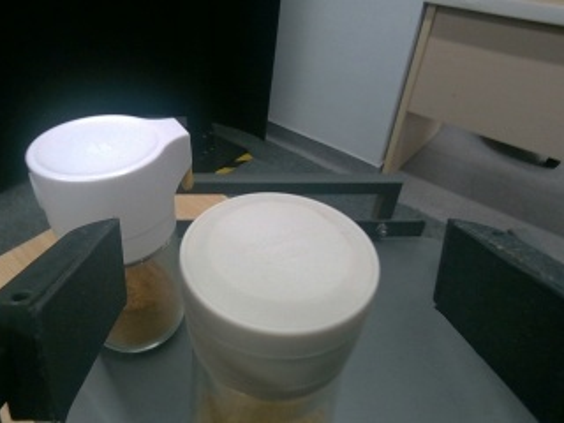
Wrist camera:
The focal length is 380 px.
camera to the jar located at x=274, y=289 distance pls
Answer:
about 11.0 centimeters
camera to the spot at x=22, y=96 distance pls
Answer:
about 114.3 centimeters
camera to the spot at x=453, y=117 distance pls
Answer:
about 140.1 centimeters
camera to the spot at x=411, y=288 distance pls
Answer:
about 28.5 centimeters
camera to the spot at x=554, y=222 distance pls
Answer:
about 158.8 centimeters
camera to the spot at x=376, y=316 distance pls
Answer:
about 26.3 centimeters
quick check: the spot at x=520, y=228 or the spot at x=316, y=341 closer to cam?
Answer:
the spot at x=316, y=341
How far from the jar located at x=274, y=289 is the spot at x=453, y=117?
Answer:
about 146.7 centimeters
